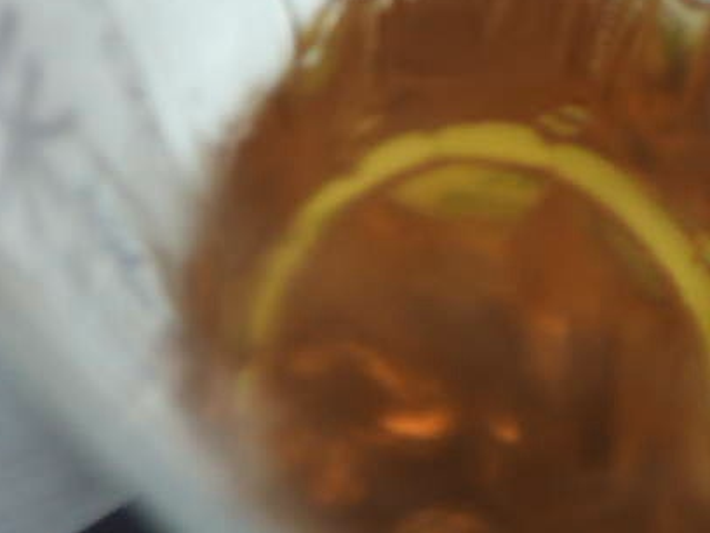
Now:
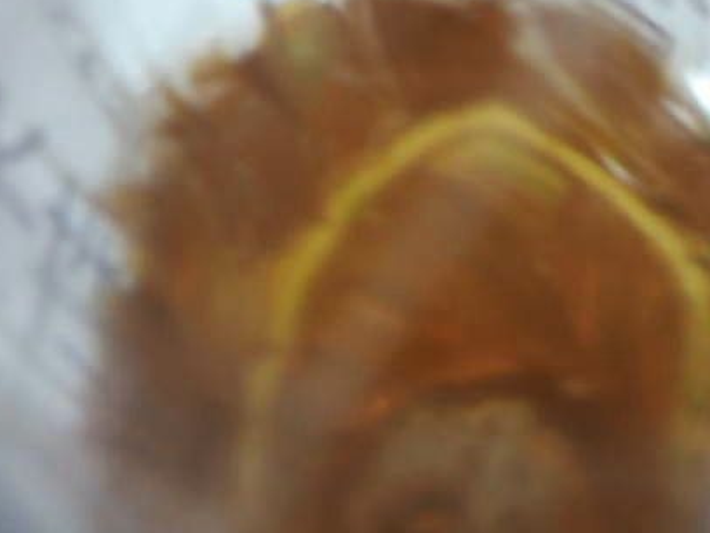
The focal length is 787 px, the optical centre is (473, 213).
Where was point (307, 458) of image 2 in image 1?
on the gripper
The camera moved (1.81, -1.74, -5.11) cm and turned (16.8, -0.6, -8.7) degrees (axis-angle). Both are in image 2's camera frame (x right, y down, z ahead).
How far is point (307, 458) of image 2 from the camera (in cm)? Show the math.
Same point in image 1: it moves with the camera, so can't triangulate
Depth ~ 10.3 cm
